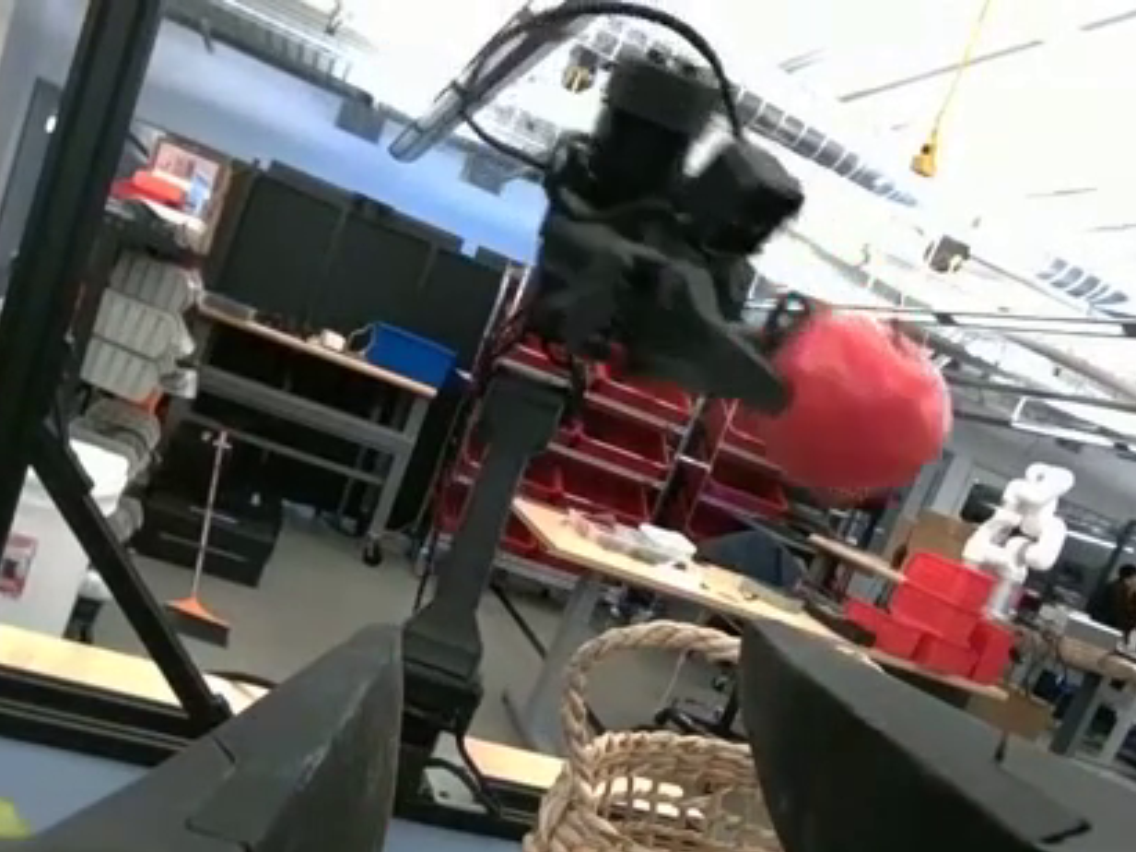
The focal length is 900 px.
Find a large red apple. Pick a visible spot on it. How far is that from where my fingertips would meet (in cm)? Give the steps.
Where the fingertips would meet: pixel (568, 655), depth ≈ 10.9 cm
Large red apple: pixel (852, 402), depth ≈ 38.0 cm
Forward = object depth - fingertip depth = 38.0 - 10.9 = 27.1 cm
Right of the fingertips ≈ 14.7 cm
Down from the fingertips ≈ -6.1 cm
Straight-line distance = √(forward² + right² + down²) = √(27.1² + 14.7² + (-6.1)²) = 31.4 cm
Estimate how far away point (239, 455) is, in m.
3.852
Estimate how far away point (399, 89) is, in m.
4.921
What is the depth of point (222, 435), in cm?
367.7
